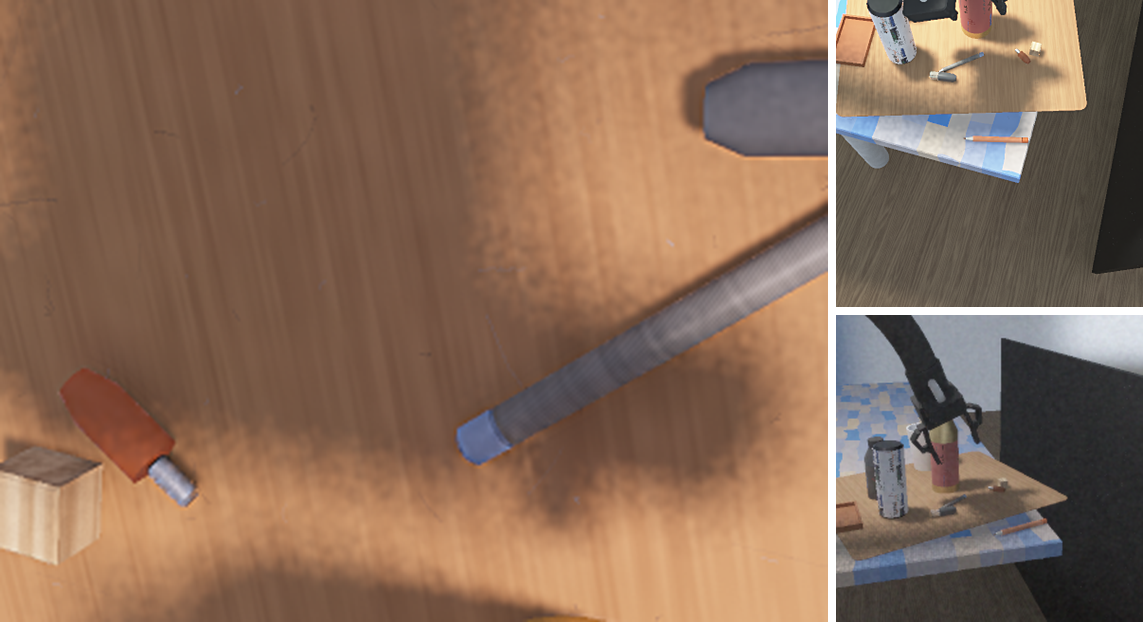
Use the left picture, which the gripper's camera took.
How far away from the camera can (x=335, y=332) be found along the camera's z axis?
21.1 centimetres

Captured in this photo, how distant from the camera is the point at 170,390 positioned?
224 mm

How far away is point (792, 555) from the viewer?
0.193 m

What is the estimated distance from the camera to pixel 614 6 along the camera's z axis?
0.607ft
